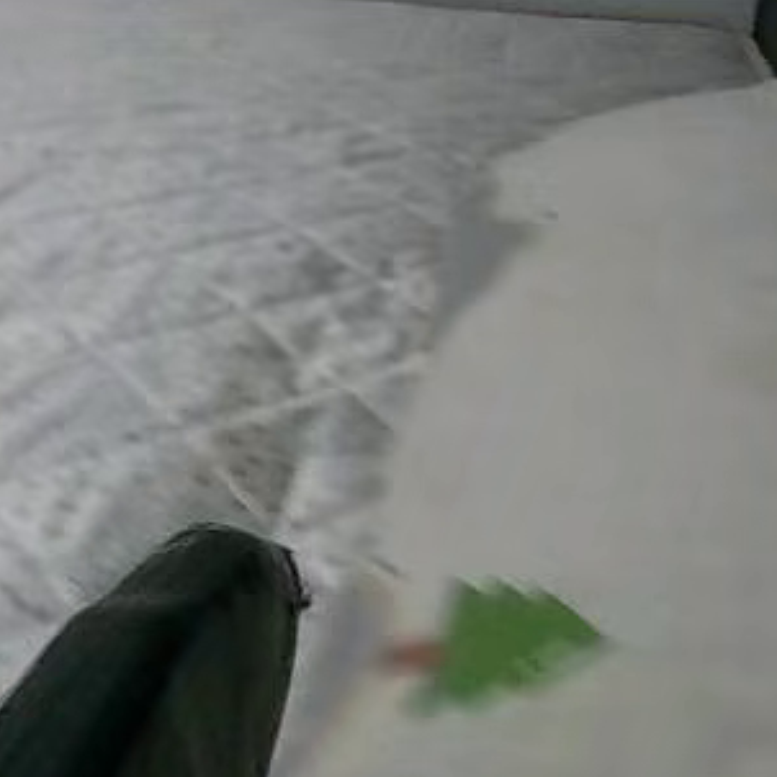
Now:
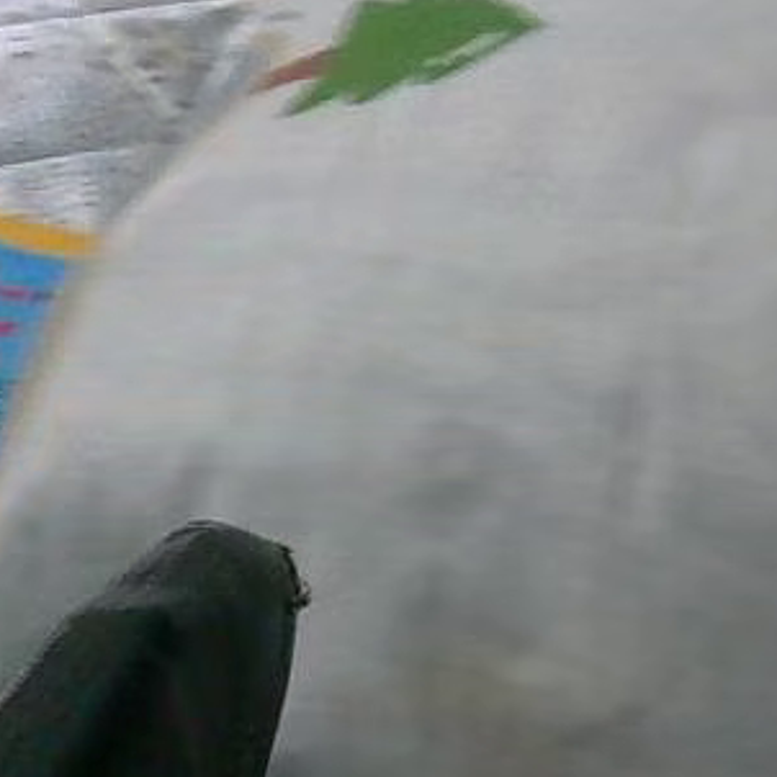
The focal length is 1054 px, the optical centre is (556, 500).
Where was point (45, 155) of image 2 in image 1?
hidden
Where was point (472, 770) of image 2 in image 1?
out of view
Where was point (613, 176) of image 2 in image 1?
out of view
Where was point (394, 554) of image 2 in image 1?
out of view
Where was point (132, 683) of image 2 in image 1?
on the gripper
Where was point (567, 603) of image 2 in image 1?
out of view
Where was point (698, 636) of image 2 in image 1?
out of view
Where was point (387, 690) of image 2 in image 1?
out of view
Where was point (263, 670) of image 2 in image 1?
on the gripper
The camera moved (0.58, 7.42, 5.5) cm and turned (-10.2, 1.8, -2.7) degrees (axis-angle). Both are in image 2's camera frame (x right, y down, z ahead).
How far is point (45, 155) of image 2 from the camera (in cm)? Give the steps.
In image 1: hidden, so can't triangulate
Depth by eye ≈ 39.3 cm
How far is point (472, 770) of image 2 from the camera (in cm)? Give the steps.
In image 1: out of view, so can't triangulate
Depth by eye ≈ 16.9 cm
